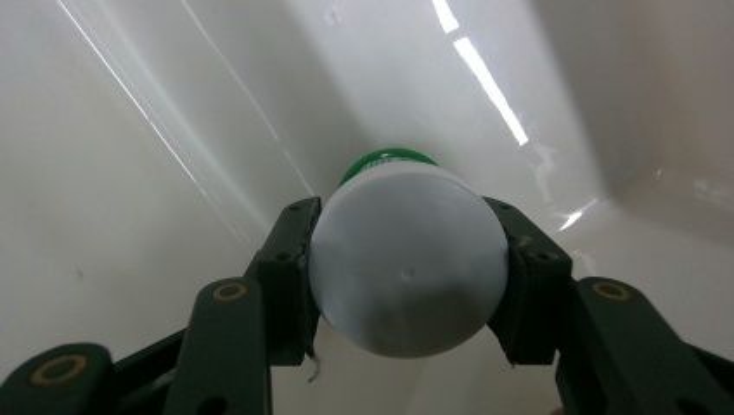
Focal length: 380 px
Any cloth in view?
No
